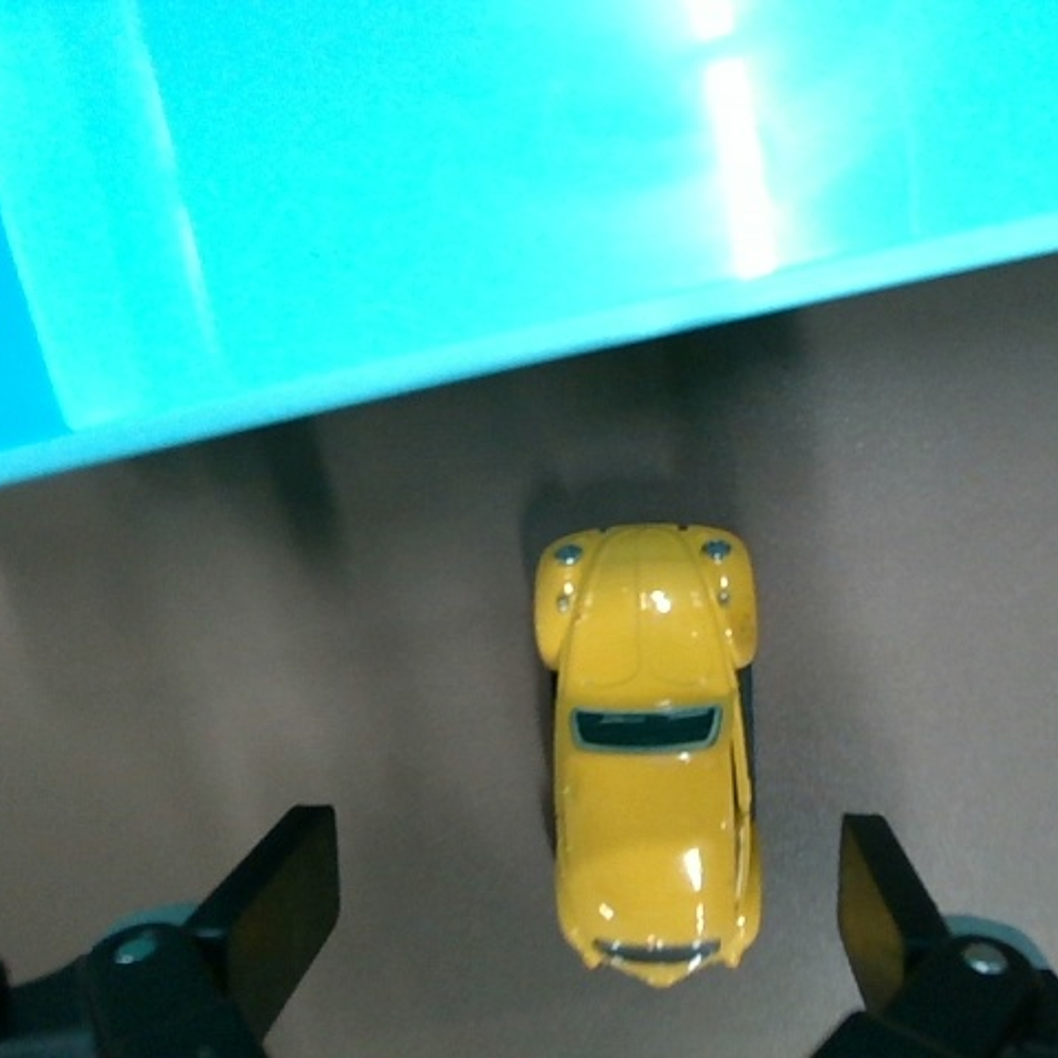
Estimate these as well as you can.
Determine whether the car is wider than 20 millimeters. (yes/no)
Yes
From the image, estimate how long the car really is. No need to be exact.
98 millimeters
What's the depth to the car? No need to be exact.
172 millimeters
